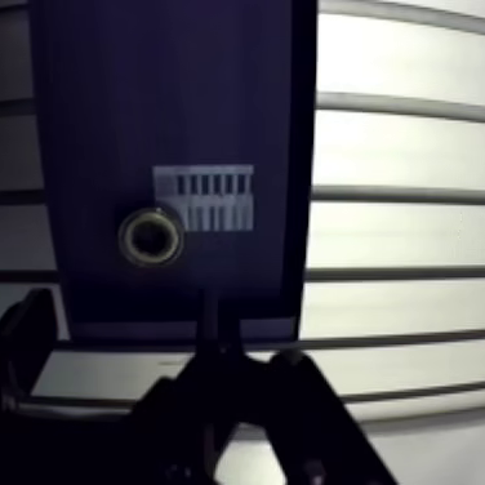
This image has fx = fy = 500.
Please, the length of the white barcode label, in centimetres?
5.0
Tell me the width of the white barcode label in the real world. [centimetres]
3.5
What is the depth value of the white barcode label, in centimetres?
25.1
